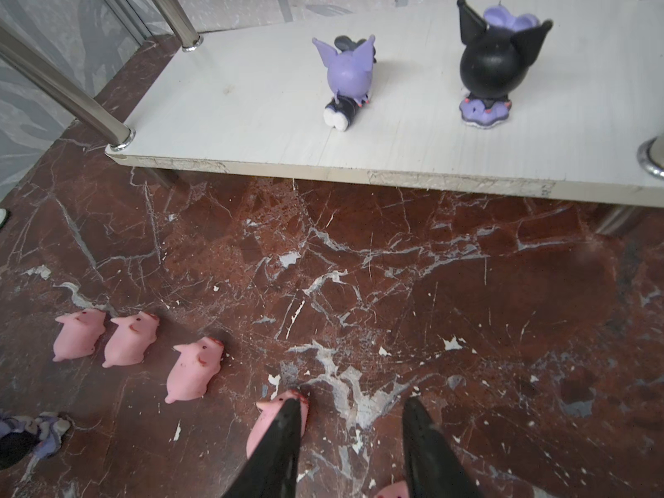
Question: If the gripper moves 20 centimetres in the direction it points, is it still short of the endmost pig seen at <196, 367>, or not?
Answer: No.

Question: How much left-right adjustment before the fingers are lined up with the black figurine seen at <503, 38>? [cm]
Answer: 8.2 centimetres right.

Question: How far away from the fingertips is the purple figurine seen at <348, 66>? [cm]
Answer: 21.1 centimetres.

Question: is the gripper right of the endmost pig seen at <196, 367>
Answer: Yes.

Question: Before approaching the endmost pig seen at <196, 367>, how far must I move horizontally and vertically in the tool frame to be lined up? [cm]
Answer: 11.9 centimetres left, 8.4 centimetres down.

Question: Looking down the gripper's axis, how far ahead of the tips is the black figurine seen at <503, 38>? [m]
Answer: 0.121 metres.

